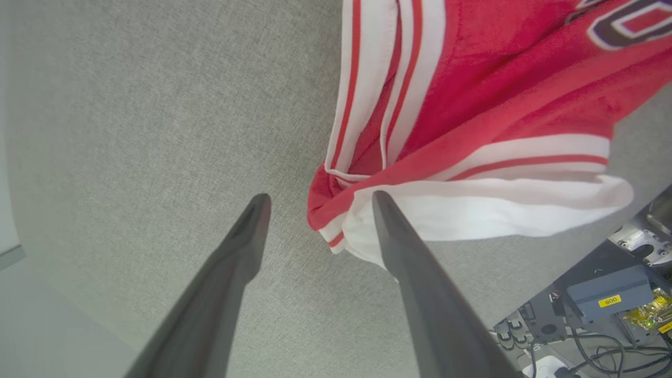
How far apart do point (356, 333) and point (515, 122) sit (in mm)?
204

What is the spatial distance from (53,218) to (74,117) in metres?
0.137

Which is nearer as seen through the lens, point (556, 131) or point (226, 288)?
point (226, 288)

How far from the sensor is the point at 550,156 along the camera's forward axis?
12.5cm

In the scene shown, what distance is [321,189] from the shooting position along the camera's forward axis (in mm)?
153

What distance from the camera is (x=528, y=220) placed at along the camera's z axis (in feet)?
0.372

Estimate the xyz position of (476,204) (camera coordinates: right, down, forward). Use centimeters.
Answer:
(6.2, 1.0, 11.2)

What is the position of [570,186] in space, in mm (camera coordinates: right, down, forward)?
(106, 2, 112)

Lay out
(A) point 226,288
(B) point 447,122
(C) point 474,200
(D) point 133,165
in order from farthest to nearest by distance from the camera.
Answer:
(D) point 133,165
(B) point 447,122
(C) point 474,200
(A) point 226,288

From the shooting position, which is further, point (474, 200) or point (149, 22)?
point (149, 22)

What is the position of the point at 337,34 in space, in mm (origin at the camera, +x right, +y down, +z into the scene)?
(1, -80, 138)

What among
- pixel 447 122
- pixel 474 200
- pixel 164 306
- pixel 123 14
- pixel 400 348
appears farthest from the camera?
pixel 164 306

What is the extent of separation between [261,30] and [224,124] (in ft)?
0.206

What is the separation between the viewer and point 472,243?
17.6 cm

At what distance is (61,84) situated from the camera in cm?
19.3

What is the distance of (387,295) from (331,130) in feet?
0.447

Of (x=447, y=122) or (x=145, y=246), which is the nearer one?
(x=447, y=122)

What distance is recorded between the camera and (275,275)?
208 millimetres

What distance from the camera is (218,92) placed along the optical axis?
162mm

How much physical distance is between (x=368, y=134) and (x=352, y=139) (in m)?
0.012

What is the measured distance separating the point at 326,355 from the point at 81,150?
0.286m

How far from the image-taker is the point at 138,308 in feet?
0.893

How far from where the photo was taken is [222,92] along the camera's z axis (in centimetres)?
16.2
